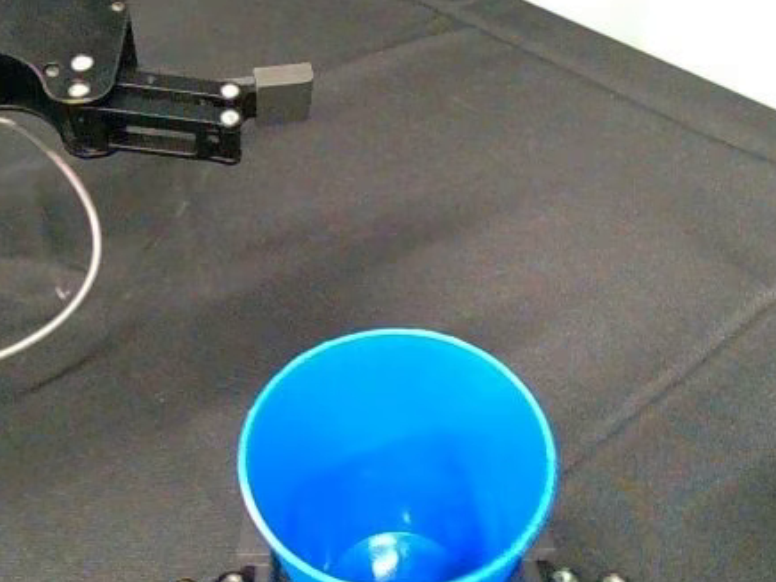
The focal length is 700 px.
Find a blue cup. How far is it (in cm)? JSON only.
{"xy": [397, 460], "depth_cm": 18.5}
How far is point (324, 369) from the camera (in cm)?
17.3
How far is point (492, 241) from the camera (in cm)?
31.3
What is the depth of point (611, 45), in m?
0.44
